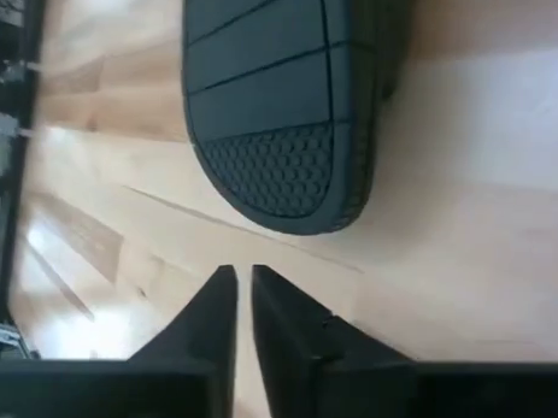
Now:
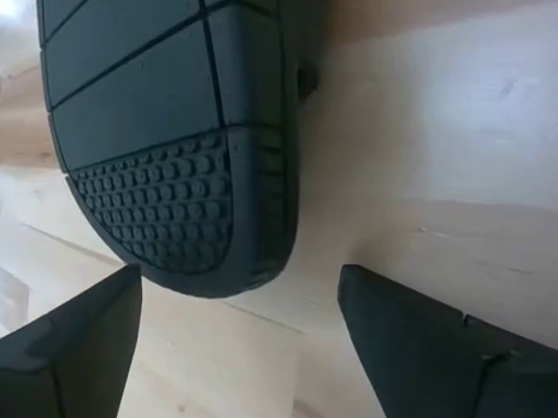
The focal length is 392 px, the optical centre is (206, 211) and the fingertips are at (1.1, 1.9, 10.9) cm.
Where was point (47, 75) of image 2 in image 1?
[186, 69]
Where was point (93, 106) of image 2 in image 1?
[228, 98]
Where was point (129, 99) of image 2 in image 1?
[259, 93]
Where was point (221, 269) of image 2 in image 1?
[315, 214]
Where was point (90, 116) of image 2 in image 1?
[225, 104]
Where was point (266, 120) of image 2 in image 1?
[361, 119]
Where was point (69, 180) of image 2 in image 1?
[196, 148]
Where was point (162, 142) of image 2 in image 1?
[284, 127]
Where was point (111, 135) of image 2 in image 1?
[241, 119]
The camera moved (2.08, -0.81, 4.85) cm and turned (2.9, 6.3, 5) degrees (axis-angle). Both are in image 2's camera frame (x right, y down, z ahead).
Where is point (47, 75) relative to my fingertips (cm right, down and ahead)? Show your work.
Same point in image 1: (186, 69)
Lens distortion: small
Without the rotation = (186, 69) rotated by (-2.9, -6.3, -5) degrees = (132, 93)
Disparity in x = 132 − 47 = 85 px
Pixels from centre = 132 − 206 = -74 px
Depth = (focal length × move right − pixels from centre × move ahead) / disparity = (392 × 2.08 − (-74) × 4.85) / 85 = (815.36 − (-358.9)) / 85 = 1174.26 / 85 = 13.8 cm
Right of the camera = (x − centre x) × depth / focal length = (47 − 206) × 13.8 / 392 = -5.6 cm
Down from the camera = (y − centre y) × depth / focal length = (75 − 211) × 13.8 / 392 = -4.8 cm
Offset = (right, down, depth) − fingertips = (-5.6, -4.8, 13.8) − (1.1, 1.9, 10.9) = (-6.7, -6.7, 2.9) cm
Between the fingers? no
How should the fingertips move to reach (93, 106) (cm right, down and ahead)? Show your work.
Same point in image 1: (228, 98)
Lens distortion: small
Without the rotation = (228, 98) rotated by (-2.9, -6.3, -5) degrees = (176, 119)
Disparity in x = 176 − 93 = 83 px
Pixels from centre = 176 − 206 = -30 px
Depth = (focal length × move right − pixels from centre × move ahead) / disparity = (392 × 2.08 − (-30) × 4.85) / 83 = (815.36 − (-145.5)) / 83 = 960.86 / 83 = 11.6 cm
Right of the camera = (x − centre x) × depth / focal length = (93 − 206) × 11.6 / 392 = -3.3 cm
Down from the camera = (y − centre y) × depth / focal length = (106 − 211) × 11.6 / 392 = -3.1 cm
Offset = (right, down, depth) − fingertips = (-3.3, -3.1, 11.6) − (1.1, 1.9, 10.9) = (-4.4, -5.0, 0.7) cm
Between the fingers? no
